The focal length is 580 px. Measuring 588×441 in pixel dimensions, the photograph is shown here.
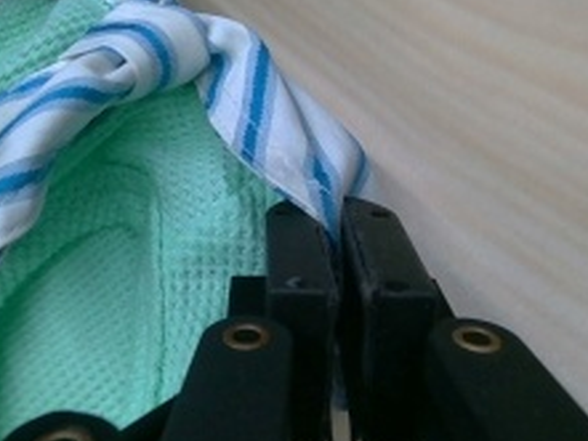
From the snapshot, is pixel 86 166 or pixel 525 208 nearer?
pixel 86 166

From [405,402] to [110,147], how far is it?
0.253ft

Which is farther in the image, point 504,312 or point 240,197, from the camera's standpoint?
point 504,312

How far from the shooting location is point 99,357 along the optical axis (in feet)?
0.333

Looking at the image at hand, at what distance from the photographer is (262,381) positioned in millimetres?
61

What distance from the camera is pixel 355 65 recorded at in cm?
16.9

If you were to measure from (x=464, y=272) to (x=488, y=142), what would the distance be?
38 mm

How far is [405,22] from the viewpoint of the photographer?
175 mm

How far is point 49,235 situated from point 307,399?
66 millimetres

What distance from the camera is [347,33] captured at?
175 millimetres

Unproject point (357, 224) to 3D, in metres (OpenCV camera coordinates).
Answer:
(0.010, 0.001, 0.089)

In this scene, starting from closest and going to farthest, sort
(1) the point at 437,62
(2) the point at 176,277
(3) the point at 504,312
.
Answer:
1. (2) the point at 176,277
2. (3) the point at 504,312
3. (1) the point at 437,62

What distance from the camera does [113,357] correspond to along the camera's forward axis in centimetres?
10.1

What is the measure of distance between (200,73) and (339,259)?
1.71 inches

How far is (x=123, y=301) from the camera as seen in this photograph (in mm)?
107

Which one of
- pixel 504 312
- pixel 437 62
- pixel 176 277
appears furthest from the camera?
pixel 437 62

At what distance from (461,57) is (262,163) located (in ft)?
0.325

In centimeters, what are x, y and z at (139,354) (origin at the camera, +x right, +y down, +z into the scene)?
(-2.7, 2.3, 10.1)

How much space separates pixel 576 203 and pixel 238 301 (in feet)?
0.324

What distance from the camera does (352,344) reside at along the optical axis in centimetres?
8.0

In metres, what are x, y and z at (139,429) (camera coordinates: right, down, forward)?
(-0.016, 0.022, 0.061)

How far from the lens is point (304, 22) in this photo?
0.585 feet

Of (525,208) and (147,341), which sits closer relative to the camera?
(147,341)
